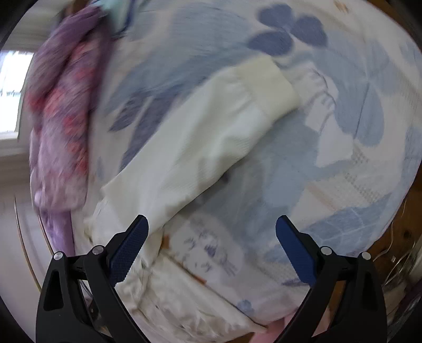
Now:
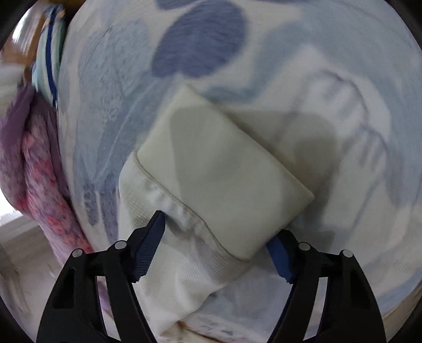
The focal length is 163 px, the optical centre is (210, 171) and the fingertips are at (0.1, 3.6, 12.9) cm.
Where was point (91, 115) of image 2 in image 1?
[180, 48]
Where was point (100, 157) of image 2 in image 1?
[174, 73]
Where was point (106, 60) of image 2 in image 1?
[210, 24]
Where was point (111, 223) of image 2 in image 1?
[149, 123]
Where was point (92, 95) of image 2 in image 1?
[185, 38]
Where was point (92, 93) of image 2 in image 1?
[186, 37]
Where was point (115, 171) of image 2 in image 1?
[188, 82]
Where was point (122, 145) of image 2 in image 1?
[206, 69]
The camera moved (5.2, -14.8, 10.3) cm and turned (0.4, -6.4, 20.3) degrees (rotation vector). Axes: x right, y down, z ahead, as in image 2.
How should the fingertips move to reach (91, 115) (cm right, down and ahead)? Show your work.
Match in image 1: (180, 48)
Lens distortion: too large to triangulate
Depth by eye ≈ 18.4 cm
Right of the camera ≈ -17.7 cm
Down from the camera ≈ -8.4 cm
From the fingertips = (right, down, depth) - fingertips = (-17.7, -8.4, 18.4) - (0.1, 3.6, 12.9) = (-17.8, -12.0, 5.5) cm
Would closing now pinch that exact spot? no
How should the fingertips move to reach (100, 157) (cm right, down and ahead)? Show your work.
Match in image 1: (174, 73)
Lens distortion: too large to triangulate
Depth by eye ≈ 19.4 cm
Right of the camera ≈ -15.8 cm
Down from the camera ≈ -2.1 cm
From the fingertips = (right, down, depth) - fingertips = (-15.8, -2.1, 19.4) - (0.1, 3.6, 12.9) = (-15.9, -5.7, 6.5) cm
Would closing now pinch that exact spot? no
